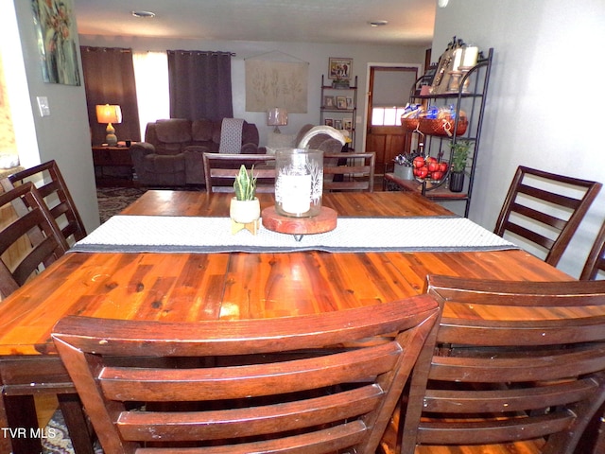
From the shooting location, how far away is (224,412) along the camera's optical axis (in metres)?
0.54

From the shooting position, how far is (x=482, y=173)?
109 inches

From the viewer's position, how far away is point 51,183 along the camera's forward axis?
1.50 m

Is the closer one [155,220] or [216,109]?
[155,220]

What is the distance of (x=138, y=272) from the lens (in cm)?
103

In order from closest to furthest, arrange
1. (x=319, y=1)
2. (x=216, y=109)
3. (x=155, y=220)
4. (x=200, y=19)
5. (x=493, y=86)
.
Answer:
(x=155, y=220), (x=493, y=86), (x=319, y=1), (x=200, y=19), (x=216, y=109)

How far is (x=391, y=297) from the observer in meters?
0.93

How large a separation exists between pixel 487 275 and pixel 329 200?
90 cm

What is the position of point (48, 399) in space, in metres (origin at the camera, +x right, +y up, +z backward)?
(-1.03, -0.70, -1.62)

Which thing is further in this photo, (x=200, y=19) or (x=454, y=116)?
(x=200, y=19)

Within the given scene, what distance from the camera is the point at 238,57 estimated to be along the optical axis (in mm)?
6668

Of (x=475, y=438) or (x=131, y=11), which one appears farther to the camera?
(x=131, y=11)

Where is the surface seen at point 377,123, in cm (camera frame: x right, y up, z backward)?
(133, 183, -703)

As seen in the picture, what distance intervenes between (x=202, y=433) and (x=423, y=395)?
1.23ft

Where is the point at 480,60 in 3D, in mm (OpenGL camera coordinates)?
(1157, 1083, -2584)

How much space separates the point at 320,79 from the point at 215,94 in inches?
71.9

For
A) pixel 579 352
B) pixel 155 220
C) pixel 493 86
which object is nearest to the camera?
pixel 579 352

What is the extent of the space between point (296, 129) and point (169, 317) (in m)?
6.59

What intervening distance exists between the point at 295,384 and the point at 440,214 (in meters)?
1.32

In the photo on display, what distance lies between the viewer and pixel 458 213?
3.18 m

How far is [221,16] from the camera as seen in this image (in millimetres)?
4715

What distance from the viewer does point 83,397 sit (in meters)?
0.48

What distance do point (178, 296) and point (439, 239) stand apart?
861 millimetres
